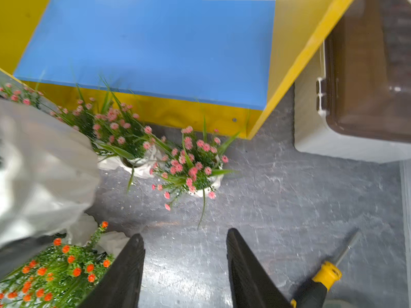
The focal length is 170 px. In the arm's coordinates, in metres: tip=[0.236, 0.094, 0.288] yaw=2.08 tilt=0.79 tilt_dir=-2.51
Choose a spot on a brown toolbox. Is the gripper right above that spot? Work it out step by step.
Brown toolbox: at (379, 80)
Going straight down, the gripper lands at: (198, 220)
Error right in the picture ≈ 0.198 m
Error up in the picture ≈ 0.140 m
Picture right, in the arm's axes = (cos(yaw), sin(yaw)) = (cos(2.08), sin(2.08)) = (-0.487, 0.873)
Picture up, in the arm's axes = (-sin(yaw), cos(yaw)) = (-0.873, -0.487)
Move = error right × picture right + error up × picture up = 0.198 × (-0.487, 0.873) + 0.140 × (-0.873, -0.487) = (-0.219, 0.105) m
Target = tip + move = (0.236, 0.094) + (-0.219, 0.105) = (0.017, 0.199) m
Distance to move = √((-0.219)² + 0.105²) = 0.243 m
Lined up (within 0.02 m)? 0.243 ≥ 0.02, so no
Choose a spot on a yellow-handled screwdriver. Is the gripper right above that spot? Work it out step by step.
Yellow-handled screwdriver: at (326, 274)
Going straight down, the gripper lands at: (198, 220)
Error right in the picture ≈ 0.215 m
Error up in the picture ≈ -0.077 m
Picture right, in the arm's axes = (cos(yaw), sin(yaw)) = (cos(2.08), sin(2.08)) = (-0.487, 0.873)
Picture up, in the arm's axes = (-sin(yaw), cos(yaw)) = (-0.873, -0.487)
Move = error right × picture right + error up × picture up = 0.215 × (-0.487, 0.873) + (-0.077) × (-0.873, -0.487) = (-0.037, 0.225) m
Target = tip + move = (0.236, 0.094) + (-0.037, 0.225) = (0.199, 0.319) m
Distance to move = √((-0.037)² + 0.225²) = 0.228 m
Lined up (within 0.02 m)? 0.228 ≥ 0.02, so no
